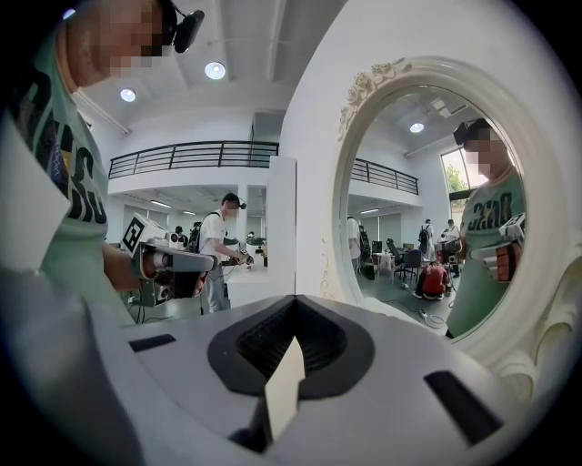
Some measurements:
Query: Which would the camera see as farther away: the spot at [261, 197] or the spot at [244, 169]? Use a full sentence.
Result: Between the spot at [261, 197] and the spot at [244, 169], the one lying at greater depth is the spot at [261, 197].
Query: How long would a straight line from the spot at [244, 169] to the spot at [208, 167] be? Measure in metres. Round it. Use a full sentence.
Result: The spot at [208, 167] lies at a distance from the spot at [244, 169] of about 1.0 m.
Query: Identify whichever of the spot at [368, 145] and the spot at [208, 167] lies farther from the camera. Use a full sentence.
Result: Out of the spot at [368, 145] and the spot at [208, 167], the one further from the camera is the spot at [368, 145].
Query: What's the depth of the spot at [369, 146] in this frame? Measure in metres. Round it. Use a full sentence.
Result: The depth of the spot at [369, 146] is 3.6 m.
